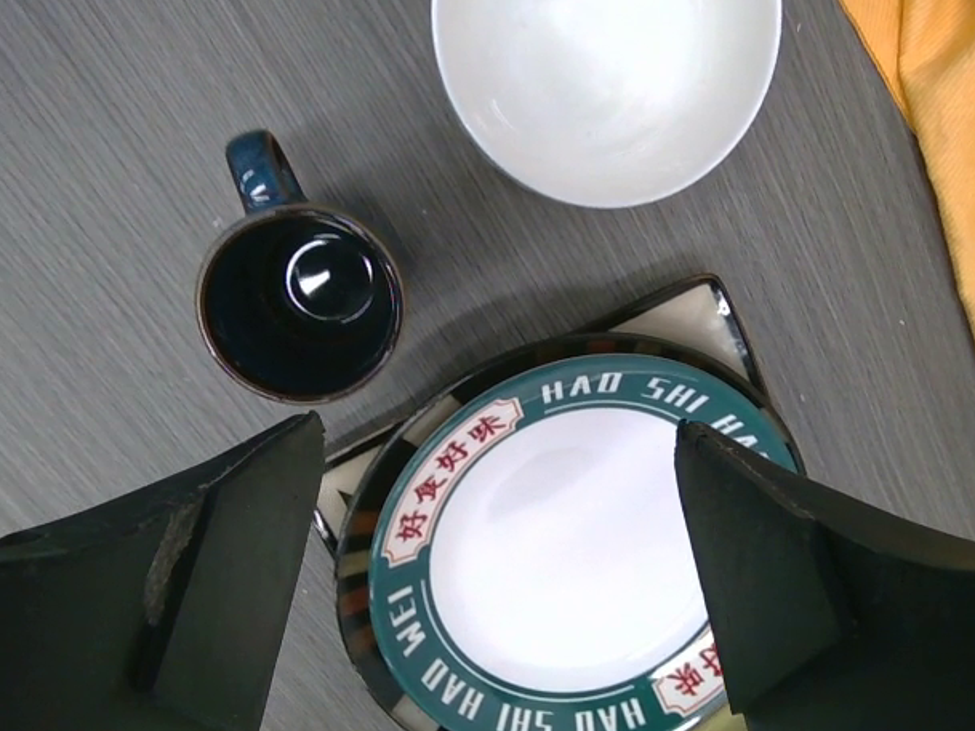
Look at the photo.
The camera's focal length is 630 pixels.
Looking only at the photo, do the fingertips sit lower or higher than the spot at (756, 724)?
In the photo, the fingertips appear higher than the spot at (756, 724).
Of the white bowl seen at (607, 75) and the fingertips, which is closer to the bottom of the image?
The fingertips are nearer the bottom of the image than the white bowl seen at (607, 75).
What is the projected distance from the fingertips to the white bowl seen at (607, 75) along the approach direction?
Approx. 170 mm.
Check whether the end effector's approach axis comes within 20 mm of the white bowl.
no
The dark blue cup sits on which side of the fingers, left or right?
Easy: left.
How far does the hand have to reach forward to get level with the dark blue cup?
92 mm in the pointing direction.
